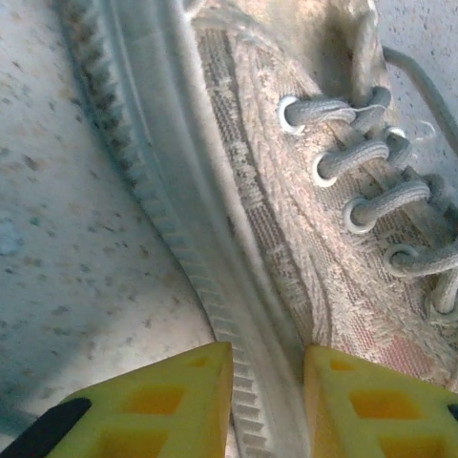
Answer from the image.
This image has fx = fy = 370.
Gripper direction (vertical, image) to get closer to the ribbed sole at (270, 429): down.
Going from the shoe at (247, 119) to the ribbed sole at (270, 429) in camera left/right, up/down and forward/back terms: 1 cm right, 8 cm down and 3 cm forward.
